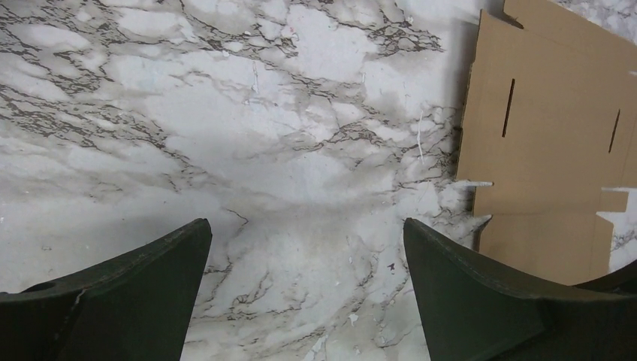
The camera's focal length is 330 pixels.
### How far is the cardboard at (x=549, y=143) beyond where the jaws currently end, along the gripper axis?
15.2cm

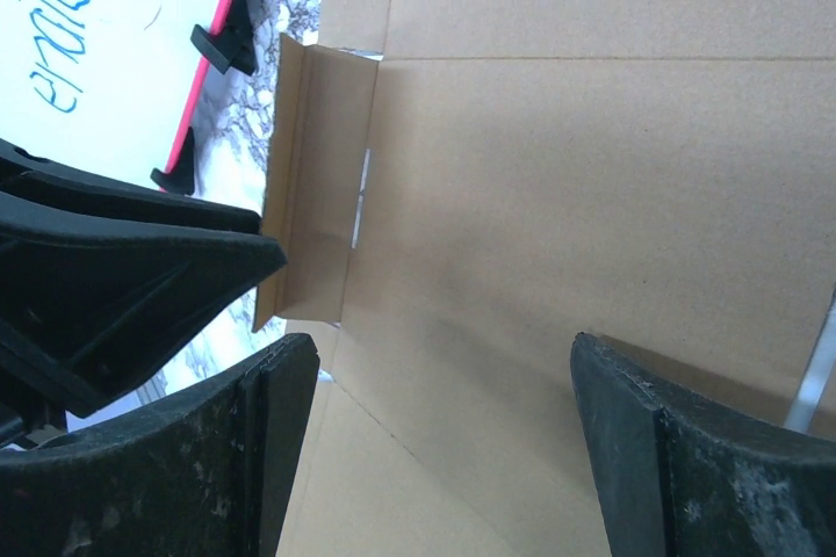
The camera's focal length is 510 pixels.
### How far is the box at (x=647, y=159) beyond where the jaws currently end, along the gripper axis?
3.2cm

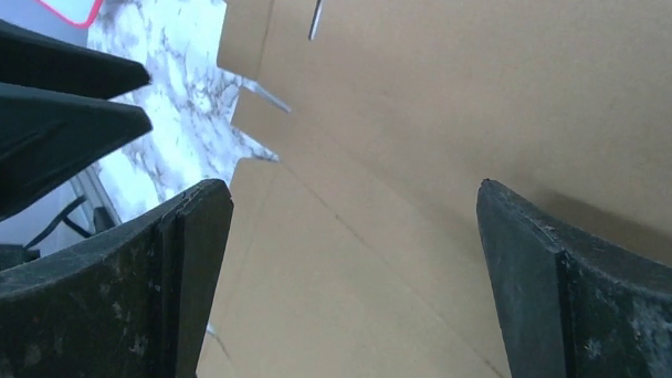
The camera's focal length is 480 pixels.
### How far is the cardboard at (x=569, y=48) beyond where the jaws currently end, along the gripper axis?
3.6cm

